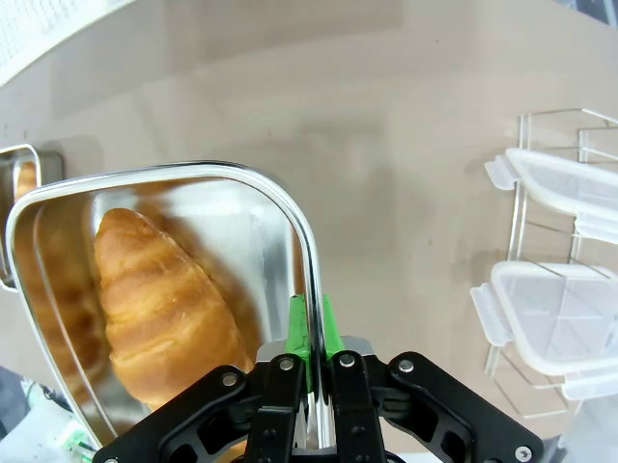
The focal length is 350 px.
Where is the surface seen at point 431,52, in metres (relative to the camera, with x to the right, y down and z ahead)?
(0.123, -0.190, 0.306)

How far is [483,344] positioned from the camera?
36.7 centimetres

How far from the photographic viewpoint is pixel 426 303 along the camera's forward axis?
361 millimetres

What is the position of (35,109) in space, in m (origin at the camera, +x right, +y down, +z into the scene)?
(-0.367, -0.175, 0.343)

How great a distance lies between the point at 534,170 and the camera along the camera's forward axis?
0.851ft

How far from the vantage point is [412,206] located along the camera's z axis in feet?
1.118

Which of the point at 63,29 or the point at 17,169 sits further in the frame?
the point at 17,169

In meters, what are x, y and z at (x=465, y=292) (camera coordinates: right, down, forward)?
(0.171, 0.058, 0.355)

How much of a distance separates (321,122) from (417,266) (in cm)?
17.6

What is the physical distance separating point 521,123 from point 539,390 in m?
0.345

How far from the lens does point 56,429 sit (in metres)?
0.568

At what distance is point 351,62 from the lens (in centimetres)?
31.4

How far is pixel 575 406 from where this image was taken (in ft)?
1.235

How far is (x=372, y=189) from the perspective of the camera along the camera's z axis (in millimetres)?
340

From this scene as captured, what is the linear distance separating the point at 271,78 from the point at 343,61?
7.3 cm

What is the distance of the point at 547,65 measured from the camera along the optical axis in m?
0.294

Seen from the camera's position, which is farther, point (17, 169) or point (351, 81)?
point (17, 169)

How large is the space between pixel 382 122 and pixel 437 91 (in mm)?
67

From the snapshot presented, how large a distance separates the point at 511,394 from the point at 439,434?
1.312 ft

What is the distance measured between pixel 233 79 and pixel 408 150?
19.1 centimetres
